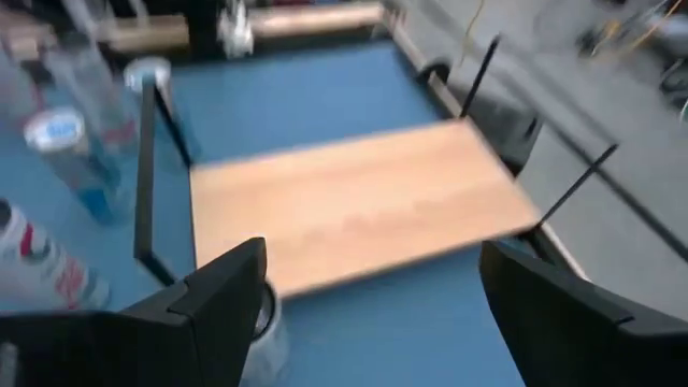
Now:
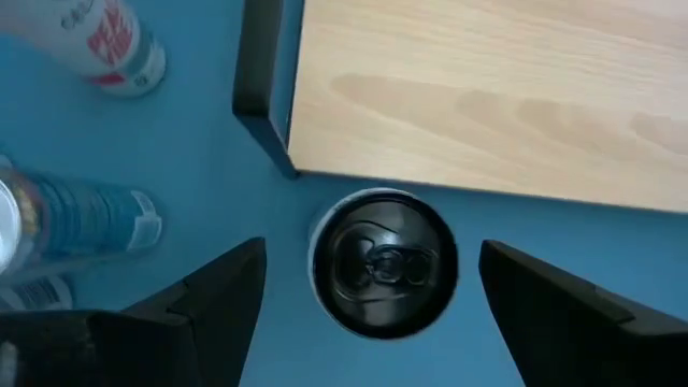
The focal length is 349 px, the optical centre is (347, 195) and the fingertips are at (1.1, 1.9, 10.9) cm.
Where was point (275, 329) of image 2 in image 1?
out of view
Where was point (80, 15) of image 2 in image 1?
[50, 271]
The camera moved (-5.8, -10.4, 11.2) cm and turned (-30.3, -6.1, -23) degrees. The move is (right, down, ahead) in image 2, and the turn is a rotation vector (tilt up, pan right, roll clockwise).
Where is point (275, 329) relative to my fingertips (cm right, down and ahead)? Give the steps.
Match in image 1: out of view, so can't triangulate
Estimated depth: about 25.5 cm
Right of the camera = (x - centre x) * depth / focal length = (275 - 347) * 25.5 / 349 = -5.3 cm
Down from the camera = (y - centre y) * depth / focal length = (329 - 195) * 25.5 / 349 = 9.8 cm
From the fingertips = (right, down, depth) - fingertips = (-5.3, 9.8, 25.5) - (1.1, 1.9, 10.9) = (-6.4, 7.9, 14.6) cm
Between the fingers? no
